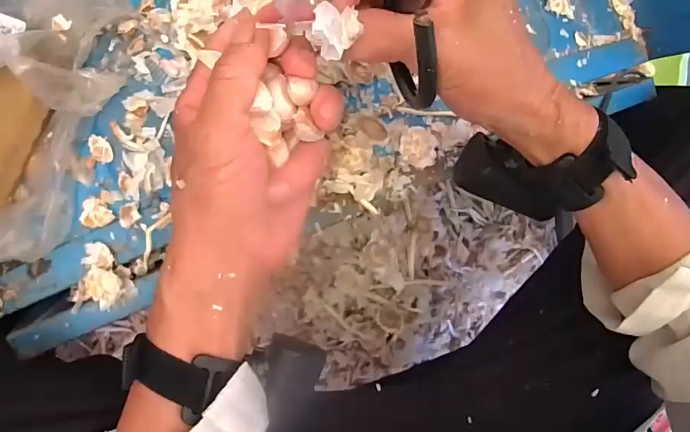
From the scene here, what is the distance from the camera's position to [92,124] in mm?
250

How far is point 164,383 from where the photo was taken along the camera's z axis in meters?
0.195

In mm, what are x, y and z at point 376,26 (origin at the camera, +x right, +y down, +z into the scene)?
(15, -79, 182)

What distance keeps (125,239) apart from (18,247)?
69 mm

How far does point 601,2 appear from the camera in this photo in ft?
1.155

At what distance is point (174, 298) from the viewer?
19.8 cm

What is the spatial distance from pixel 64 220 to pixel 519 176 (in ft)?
0.878

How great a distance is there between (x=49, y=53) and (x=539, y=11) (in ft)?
1.171

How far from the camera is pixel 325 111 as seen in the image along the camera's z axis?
201mm

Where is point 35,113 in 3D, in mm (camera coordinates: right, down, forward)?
(-176, -62, 218)

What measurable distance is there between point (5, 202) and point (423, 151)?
27.1 centimetres

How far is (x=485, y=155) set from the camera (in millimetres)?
261

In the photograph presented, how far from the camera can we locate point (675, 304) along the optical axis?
208mm

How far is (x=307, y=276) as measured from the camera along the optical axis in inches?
18.90

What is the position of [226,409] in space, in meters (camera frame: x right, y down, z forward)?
(-0.053, 0.089, 0.194)

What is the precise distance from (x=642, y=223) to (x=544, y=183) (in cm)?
6.3

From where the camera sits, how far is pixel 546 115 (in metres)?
0.197
